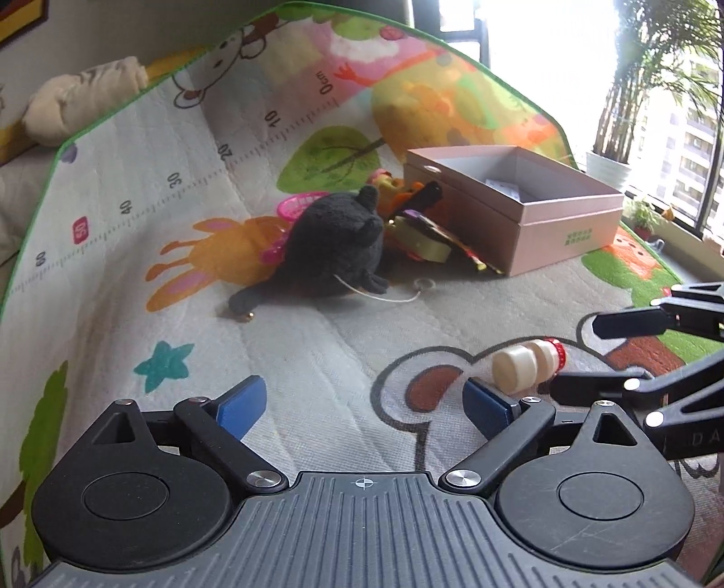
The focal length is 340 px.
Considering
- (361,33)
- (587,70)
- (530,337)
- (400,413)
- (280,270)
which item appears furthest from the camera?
(587,70)

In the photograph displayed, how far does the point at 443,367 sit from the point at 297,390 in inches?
3.49

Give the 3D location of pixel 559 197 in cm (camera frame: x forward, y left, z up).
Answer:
(39.5, -26.9, 13.7)

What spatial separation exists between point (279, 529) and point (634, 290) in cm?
35.8

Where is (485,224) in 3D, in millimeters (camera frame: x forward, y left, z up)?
(283, -109, 65)

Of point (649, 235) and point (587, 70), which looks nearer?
point (649, 235)

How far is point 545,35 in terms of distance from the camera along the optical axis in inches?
71.44

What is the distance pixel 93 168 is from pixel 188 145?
0.219 meters

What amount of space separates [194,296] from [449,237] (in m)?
0.214

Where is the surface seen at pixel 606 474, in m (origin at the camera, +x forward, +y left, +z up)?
(0.051, -0.052, -0.038)

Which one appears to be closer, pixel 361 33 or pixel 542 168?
pixel 542 168

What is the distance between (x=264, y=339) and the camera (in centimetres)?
22.1

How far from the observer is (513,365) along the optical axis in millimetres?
170

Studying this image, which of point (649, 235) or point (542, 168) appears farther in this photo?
point (649, 235)

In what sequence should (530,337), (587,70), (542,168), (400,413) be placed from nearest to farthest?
(400,413), (530,337), (542,168), (587,70)

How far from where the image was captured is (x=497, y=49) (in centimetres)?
220.6

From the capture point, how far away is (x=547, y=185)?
0.409 metres

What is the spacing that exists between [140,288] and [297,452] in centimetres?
23.5

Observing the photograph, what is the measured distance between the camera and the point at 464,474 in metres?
0.063

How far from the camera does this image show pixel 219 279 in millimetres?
275

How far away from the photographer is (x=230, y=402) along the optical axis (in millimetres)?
105

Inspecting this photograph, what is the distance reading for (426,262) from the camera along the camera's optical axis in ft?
0.985

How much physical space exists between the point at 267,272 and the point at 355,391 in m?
0.144
